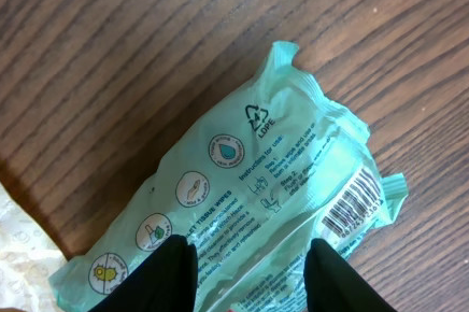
Prompt: Please report the left/right offset of the pale green packet seen at (267, 183) from the gripper. Answer in cm.
Response: right: 0.7 cm

Prompt: Relative to the claw's center line in the wrist camera, how far up or down is the pale green packet seen at (267, 183), in cm?
Response: up: 0.8 cm

Prompt: Give me the depth of the pale green packet seen at (267, 183). Answer in cm.
Response: 11.2 cm

